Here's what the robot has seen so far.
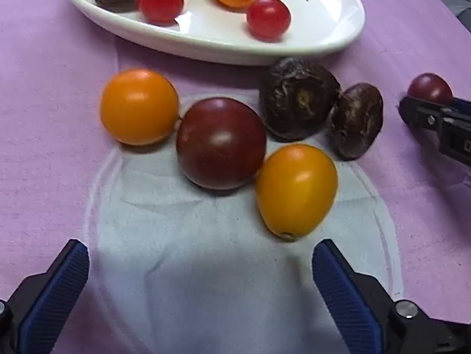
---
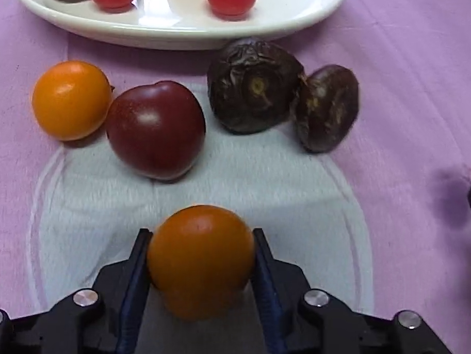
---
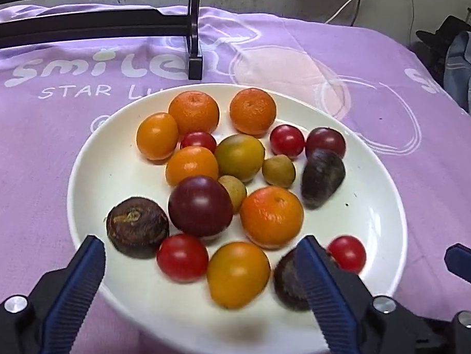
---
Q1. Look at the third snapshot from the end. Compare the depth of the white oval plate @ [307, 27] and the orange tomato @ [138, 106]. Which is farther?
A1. the white oval plate

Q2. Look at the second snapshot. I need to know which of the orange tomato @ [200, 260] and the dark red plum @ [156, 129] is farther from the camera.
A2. the dark red plum

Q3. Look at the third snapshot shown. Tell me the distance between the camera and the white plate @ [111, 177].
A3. 24.5 cm

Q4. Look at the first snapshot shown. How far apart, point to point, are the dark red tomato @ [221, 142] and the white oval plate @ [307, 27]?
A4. 16.6 cm

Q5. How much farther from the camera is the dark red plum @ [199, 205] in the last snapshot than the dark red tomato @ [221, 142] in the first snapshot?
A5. 6.1 cm

